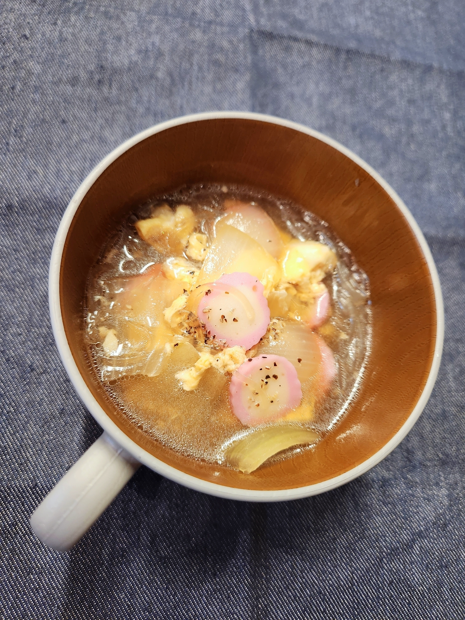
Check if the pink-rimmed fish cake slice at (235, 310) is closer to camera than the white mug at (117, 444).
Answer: no
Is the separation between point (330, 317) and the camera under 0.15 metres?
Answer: no
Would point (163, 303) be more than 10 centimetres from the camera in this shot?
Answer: yes
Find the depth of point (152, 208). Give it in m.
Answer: 0.20 metres
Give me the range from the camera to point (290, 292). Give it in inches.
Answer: 8 inches
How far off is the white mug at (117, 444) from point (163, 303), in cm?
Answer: 6 centimetres
